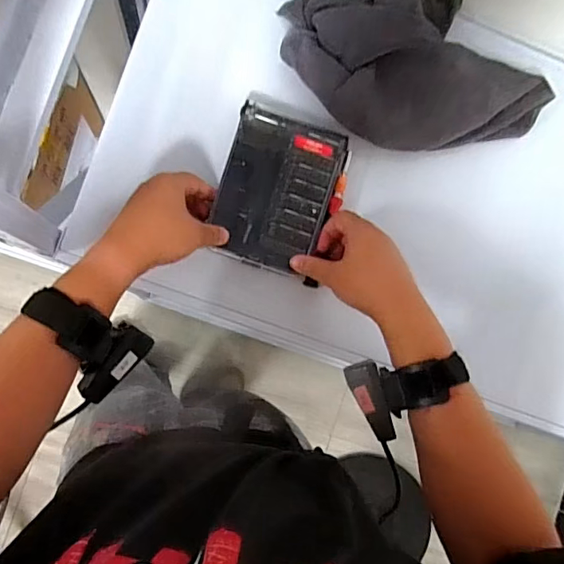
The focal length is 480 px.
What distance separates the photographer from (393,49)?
0.485 m

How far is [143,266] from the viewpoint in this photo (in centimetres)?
37.5

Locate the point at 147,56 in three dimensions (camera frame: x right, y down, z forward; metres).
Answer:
(-0.140, -0.231, 0.510)

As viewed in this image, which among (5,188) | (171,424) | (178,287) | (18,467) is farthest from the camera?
(171,424)

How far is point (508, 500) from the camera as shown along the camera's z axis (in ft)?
1.191

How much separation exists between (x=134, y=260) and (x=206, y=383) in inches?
40.40

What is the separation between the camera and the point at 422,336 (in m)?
0.405

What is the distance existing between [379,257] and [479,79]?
229 mm

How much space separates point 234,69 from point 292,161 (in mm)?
122

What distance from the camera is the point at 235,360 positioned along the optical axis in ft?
4.480

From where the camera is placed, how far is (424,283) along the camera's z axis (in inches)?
42.64

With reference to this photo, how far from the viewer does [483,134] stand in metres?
0.549

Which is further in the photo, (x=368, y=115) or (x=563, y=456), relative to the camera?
(x=563, y=456)

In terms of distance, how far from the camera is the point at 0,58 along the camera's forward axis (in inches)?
16.17

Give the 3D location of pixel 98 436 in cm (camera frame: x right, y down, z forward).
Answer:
(-23.0, 19.4, 57.2)

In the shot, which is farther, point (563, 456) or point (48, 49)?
point (563, 456)

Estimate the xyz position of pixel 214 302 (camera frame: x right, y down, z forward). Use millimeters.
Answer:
(-73, 23, 506)

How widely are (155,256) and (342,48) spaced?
0.935 feet

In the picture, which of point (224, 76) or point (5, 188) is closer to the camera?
point (5, 188)

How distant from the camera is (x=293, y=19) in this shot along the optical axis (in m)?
0.531

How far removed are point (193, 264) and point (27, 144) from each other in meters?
0.180

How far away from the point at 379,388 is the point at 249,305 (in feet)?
0.546

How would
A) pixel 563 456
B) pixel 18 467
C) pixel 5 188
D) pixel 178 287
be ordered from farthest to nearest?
pixel 563 456
pixel 178 287
pixel 5 188
pixel 18 467
